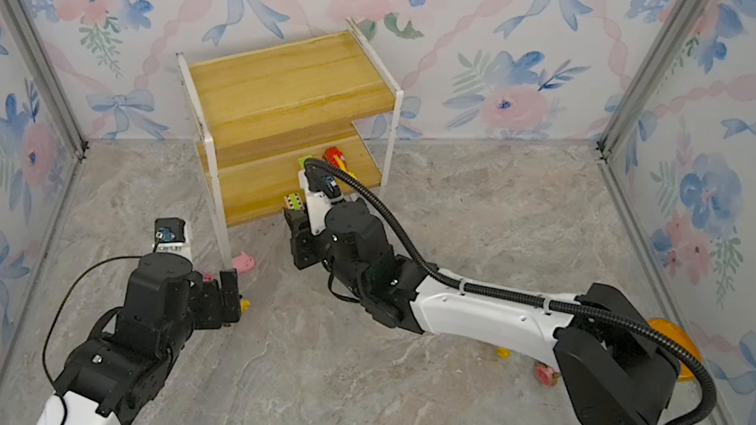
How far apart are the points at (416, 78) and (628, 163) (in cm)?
51.0
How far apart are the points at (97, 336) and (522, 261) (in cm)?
77.9
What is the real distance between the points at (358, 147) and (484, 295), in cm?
47.7
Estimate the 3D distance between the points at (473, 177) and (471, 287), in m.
0.615
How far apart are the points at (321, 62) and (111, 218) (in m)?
0.537
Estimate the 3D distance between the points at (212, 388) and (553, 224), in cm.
71.9
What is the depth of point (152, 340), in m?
0.564
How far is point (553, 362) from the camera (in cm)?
52.4
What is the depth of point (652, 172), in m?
1.128
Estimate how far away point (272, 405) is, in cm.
87.5
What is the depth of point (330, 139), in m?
1.018
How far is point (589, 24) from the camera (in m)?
1.042
